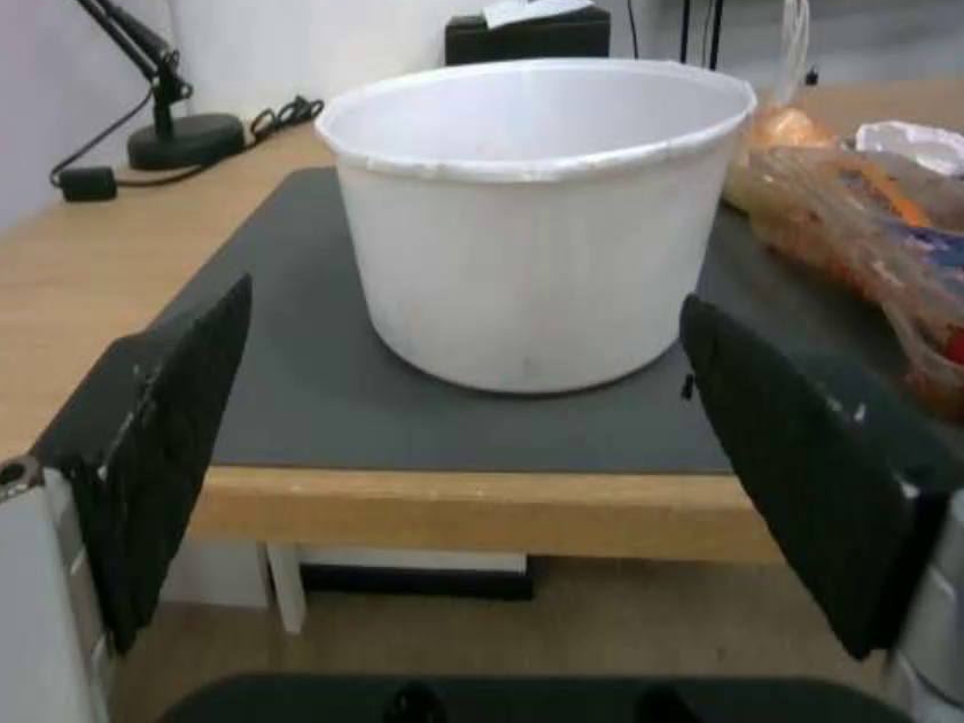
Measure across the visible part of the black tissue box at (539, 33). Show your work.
True size ≈ 19.0 cm
Endpoints: (445, 39), (609, 30)
Size in pixels = √((609 - 445)² + (39 - 30)²) = 164 px
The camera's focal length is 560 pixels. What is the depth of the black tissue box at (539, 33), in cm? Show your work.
Distance from the camera = focal length × true size / size in pixels = 560 × 19.0 / 164 = 64.9 cm
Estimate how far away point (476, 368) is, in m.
0.263
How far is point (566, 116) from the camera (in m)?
0.401
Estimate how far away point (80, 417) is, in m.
0.084
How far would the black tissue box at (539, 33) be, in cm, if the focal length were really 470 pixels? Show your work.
Distance from the camera = focal length × true size / size in pixels = 470 × 19.0 / 164 = 54.5 cm
